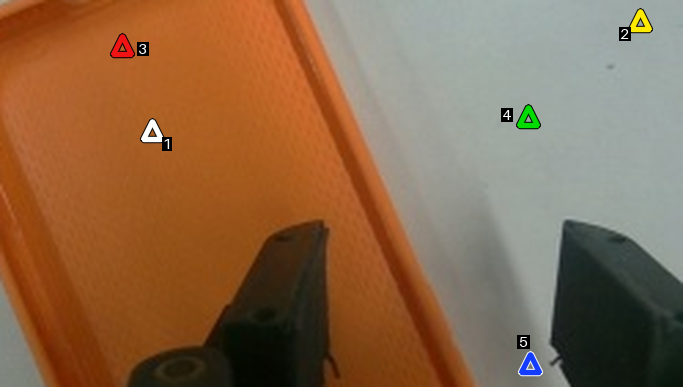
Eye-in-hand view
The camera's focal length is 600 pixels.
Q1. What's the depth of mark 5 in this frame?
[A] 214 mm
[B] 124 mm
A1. B

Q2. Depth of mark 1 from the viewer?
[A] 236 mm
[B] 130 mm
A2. B

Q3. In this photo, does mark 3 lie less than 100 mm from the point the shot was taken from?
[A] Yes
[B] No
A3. B

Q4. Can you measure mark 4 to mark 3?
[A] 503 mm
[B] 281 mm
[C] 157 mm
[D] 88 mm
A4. D

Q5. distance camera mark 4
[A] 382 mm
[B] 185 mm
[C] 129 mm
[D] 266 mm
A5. C

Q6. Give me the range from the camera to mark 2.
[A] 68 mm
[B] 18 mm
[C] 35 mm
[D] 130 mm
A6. D

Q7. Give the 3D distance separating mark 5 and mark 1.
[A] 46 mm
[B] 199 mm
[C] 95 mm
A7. C

